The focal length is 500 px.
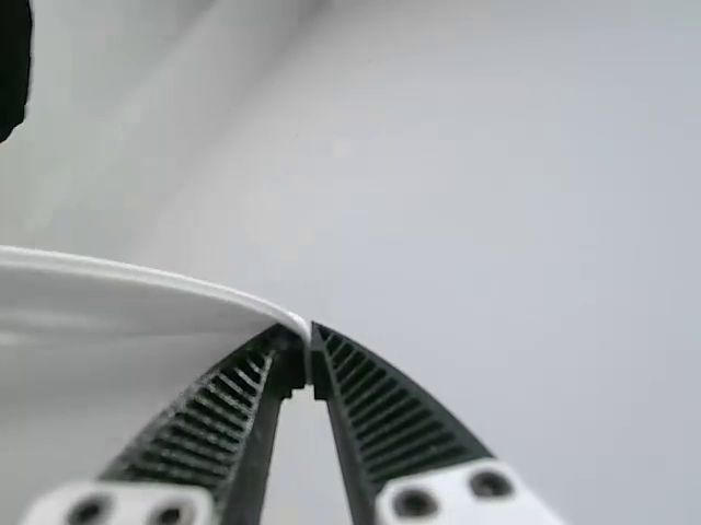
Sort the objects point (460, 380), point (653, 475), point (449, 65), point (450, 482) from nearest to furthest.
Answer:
point (450, 482)
point (653, 475)
point (460, 380)
point (449, 65)

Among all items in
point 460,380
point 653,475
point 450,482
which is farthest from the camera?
point 460,380

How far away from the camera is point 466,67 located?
1.749ft

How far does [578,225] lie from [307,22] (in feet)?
1.53

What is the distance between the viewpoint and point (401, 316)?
0.44 meters

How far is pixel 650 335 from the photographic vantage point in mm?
355

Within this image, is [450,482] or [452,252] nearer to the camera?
[450,482]

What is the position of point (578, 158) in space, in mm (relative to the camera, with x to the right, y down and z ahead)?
(205, -86, 436)

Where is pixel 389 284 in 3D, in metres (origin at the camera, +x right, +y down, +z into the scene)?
(0.043, 0.027, 0.460)

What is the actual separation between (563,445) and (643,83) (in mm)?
320

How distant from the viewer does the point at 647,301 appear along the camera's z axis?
365 millimetres

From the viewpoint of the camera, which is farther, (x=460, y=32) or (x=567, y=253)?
(x=460, y=32)

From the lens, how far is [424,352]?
418mm

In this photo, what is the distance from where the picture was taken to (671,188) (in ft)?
1.29

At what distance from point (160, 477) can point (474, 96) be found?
1.649ft

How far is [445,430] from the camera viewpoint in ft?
0.30

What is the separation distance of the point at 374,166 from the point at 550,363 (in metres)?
0.26

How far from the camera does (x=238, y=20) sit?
2.120 feet

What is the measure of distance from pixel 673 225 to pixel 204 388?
1.302 feet

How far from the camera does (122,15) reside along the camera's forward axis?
0.58 metres

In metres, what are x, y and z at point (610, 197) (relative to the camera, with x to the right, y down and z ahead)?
(0.219, -0.048, 0.410)

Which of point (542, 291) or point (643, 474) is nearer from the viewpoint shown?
point (643, 474)
